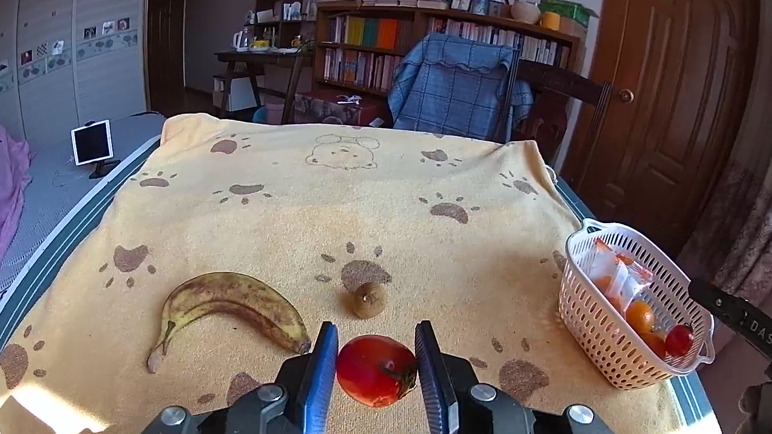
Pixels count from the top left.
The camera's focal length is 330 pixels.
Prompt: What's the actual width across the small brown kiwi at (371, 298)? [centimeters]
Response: About 2.6 cm.

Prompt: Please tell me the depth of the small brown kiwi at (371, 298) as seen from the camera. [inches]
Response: About 9.5 in.

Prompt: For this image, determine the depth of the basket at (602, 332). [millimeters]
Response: About 201 mm.

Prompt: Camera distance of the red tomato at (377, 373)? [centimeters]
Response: About 11.1 cm.

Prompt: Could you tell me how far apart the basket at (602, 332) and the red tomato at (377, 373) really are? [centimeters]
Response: About 19.6 cm.

